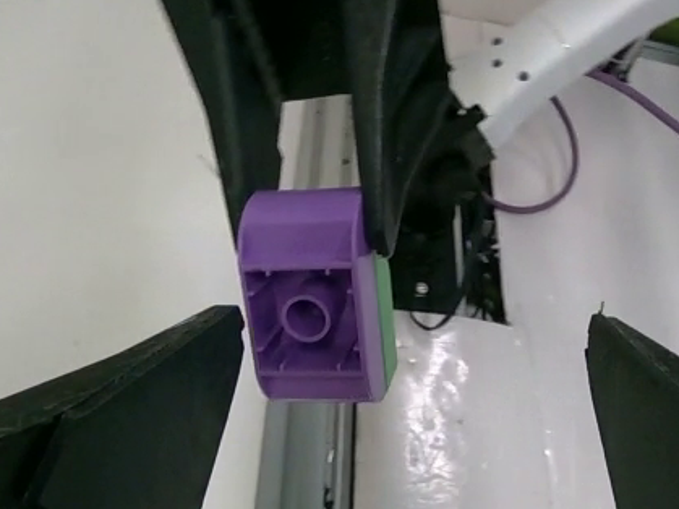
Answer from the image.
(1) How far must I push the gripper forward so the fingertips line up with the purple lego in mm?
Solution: 22
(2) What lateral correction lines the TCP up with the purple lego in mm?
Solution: 28 to the left
